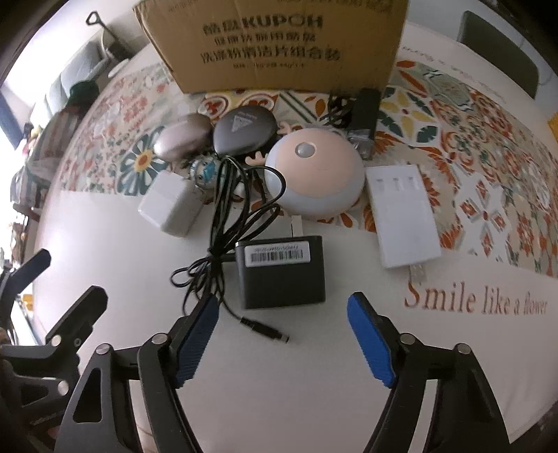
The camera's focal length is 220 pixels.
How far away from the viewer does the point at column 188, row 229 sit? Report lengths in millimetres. 168
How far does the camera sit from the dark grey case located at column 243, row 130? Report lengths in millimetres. 151
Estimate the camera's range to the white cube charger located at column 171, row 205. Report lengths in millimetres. 142
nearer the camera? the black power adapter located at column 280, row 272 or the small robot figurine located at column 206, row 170 black power adapter
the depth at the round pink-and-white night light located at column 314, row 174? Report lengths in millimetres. 129
